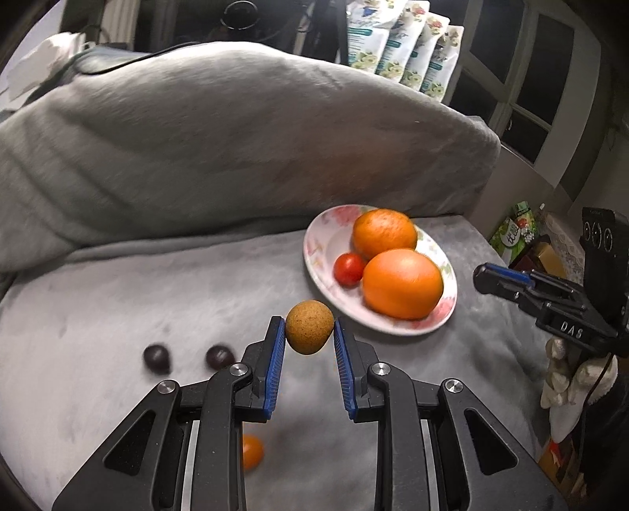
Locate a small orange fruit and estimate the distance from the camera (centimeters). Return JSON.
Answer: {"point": [252, 451], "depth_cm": 11.5}
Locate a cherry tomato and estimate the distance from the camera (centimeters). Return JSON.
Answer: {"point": [348, 268], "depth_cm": 22.7}
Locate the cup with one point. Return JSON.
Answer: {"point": null}
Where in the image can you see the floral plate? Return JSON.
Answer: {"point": [320, 252]}
